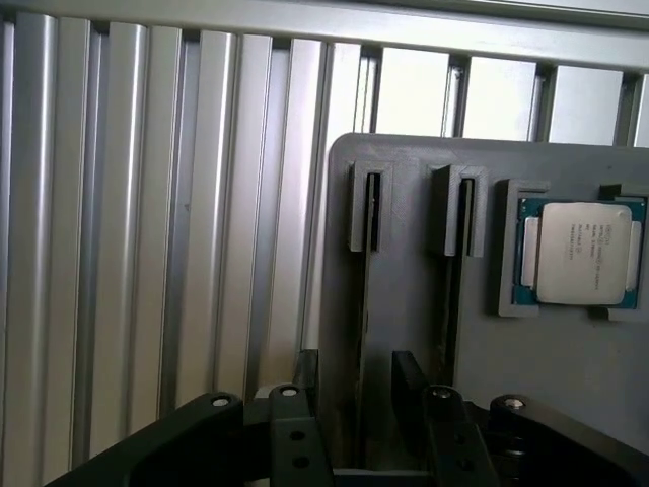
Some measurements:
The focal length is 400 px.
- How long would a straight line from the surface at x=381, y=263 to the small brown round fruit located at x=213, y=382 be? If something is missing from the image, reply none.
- none
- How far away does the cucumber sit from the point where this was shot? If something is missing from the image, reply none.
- none
